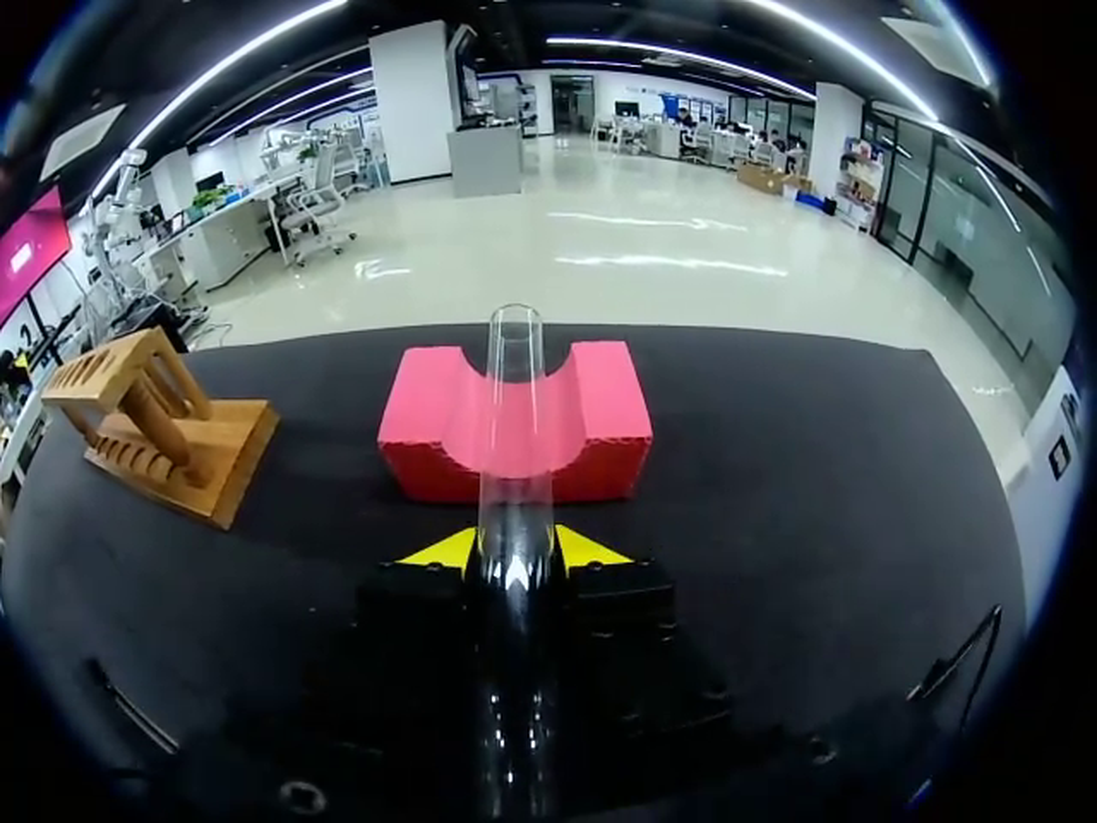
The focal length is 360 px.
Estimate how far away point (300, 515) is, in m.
0.119
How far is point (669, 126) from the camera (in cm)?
437.0
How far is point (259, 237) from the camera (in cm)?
280.5
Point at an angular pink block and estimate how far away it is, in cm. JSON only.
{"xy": [592, 420], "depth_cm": 10.2}
